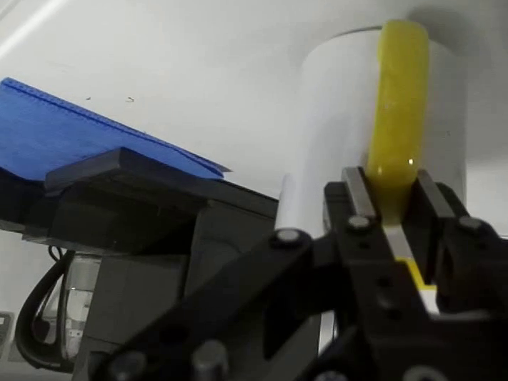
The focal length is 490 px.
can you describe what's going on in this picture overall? a black gripper is reaching in from the bottom, with its jaws around something yellow and elongated. behind that is a white rounded object on a pale surface. off to the left there's a flat blue item, some black equipment and a looped black cable or strap.
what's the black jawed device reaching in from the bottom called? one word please gripper
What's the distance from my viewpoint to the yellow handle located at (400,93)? Approximately 0.160 m.
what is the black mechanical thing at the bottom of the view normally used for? gripping and holding things
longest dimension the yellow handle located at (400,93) Approximately 0.072 m.
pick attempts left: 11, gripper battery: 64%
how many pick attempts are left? 11 attempts
